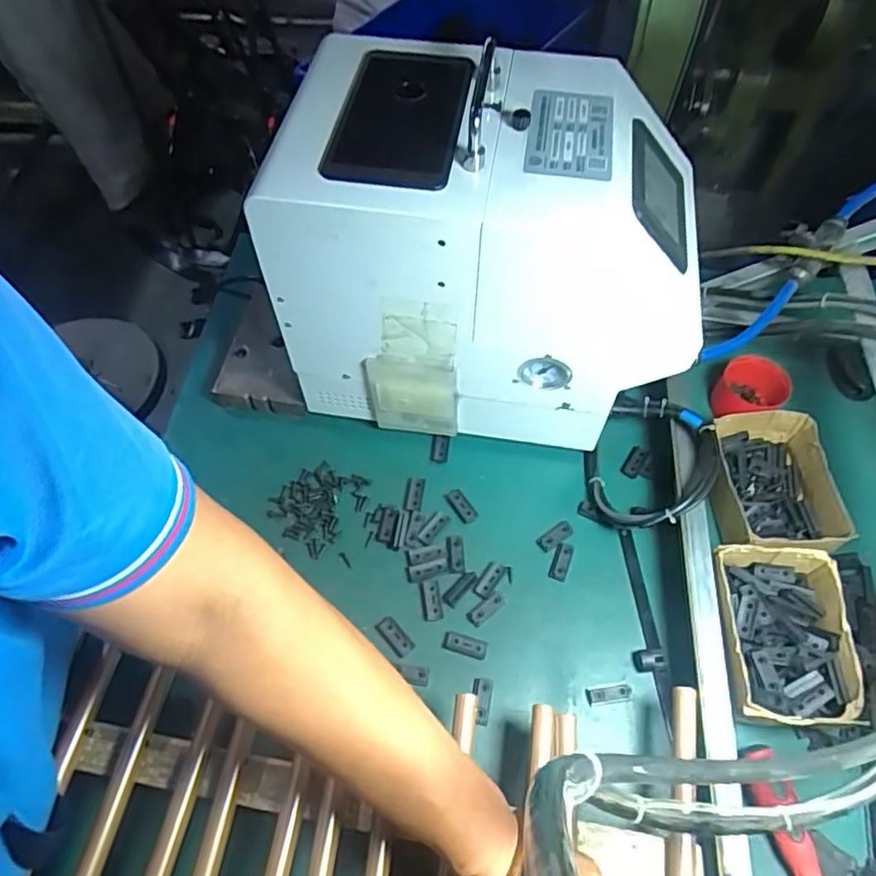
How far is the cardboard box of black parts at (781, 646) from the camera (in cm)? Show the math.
Opposite edges: (790, 547), (790, 726)
Real span ≈ 15.0 cm
Span in the image = 726 - 547 = 179 px
Focal length ≈ 630 px
Distance from the camera = focal length × real span / span in the image = 630 × 15.0 / 179 = 52.8 cm
